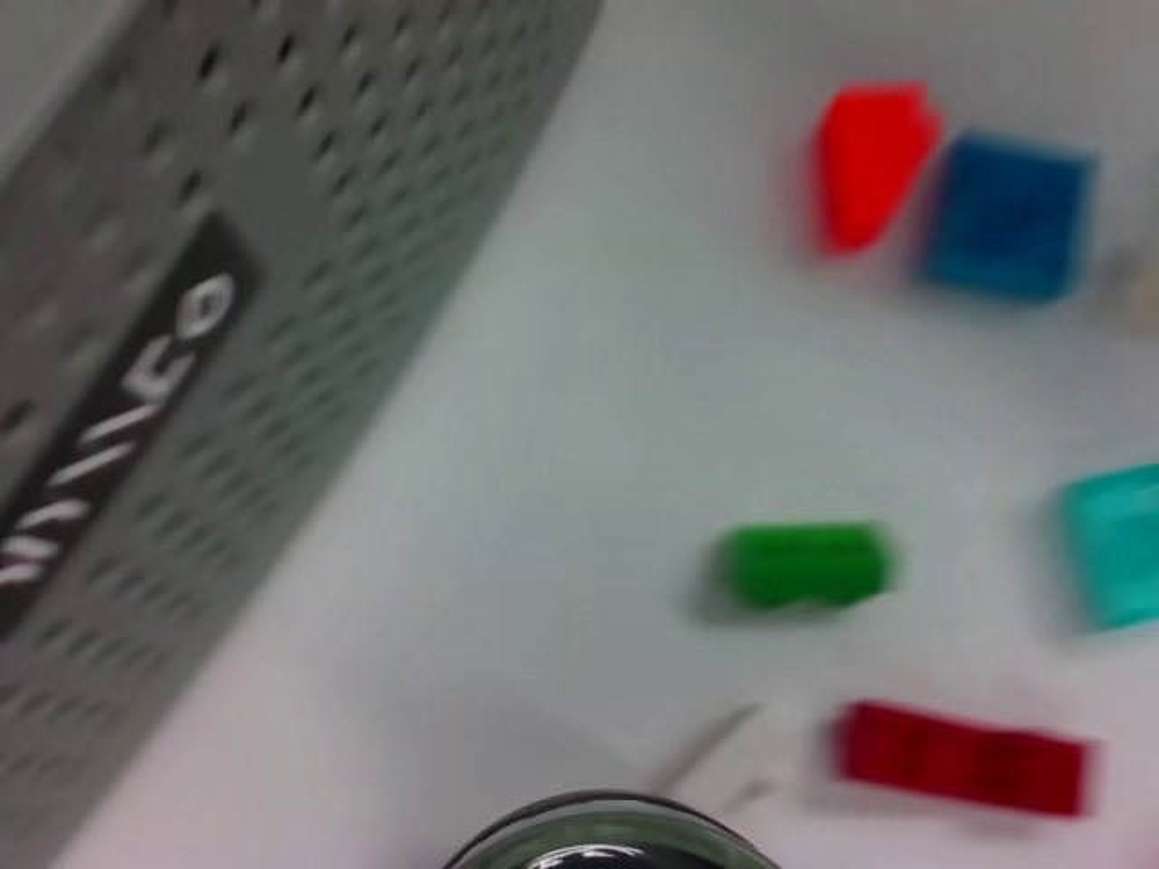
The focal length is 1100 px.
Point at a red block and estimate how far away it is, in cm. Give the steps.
Pixel: (871, 160)
Endpoints: (876, 84), (876, 239)
Size in the image = 239 - 84 = 155 px
Real size ≈ 3.8 cm
Depth = focal length · real size / size in the image = 1100 · 3.8 / 155 = 27.0 cm
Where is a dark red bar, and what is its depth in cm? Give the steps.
Pixel: (960, 757)
Endpoints: (833, 737), (1091, 783)
Size in the image = √((1091 - 833)² + (783 - 737)²) = 262 px
Real size ≈ 5.6 cm
Depth = focal length · real size / size in the image = 1100 · 5.6 / 262 = 23.5 cm
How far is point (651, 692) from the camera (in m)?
0.238
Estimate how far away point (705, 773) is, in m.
0.224
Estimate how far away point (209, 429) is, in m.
0.166
